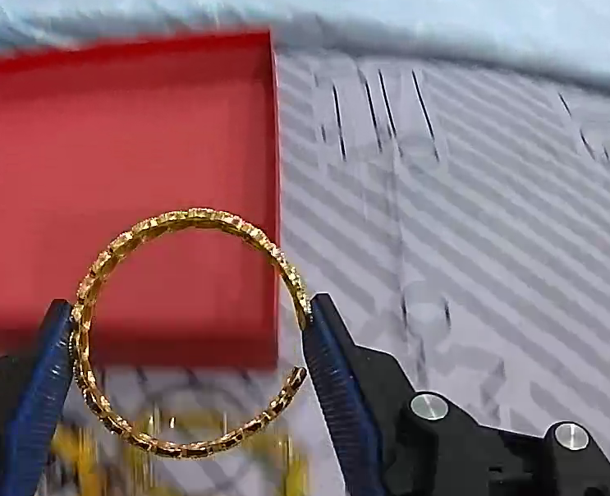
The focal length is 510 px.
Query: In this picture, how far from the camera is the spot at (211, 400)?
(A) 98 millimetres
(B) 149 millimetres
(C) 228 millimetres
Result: (C)
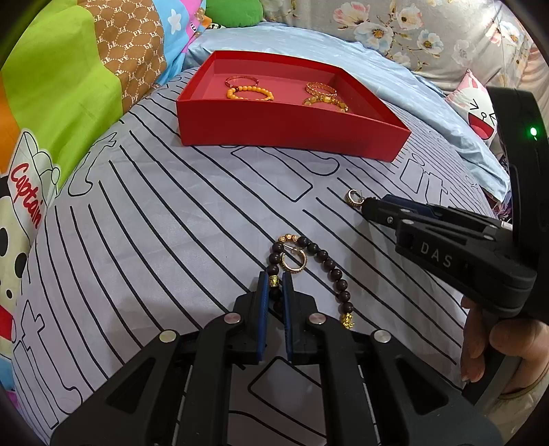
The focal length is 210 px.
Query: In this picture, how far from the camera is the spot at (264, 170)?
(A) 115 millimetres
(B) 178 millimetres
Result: (B)
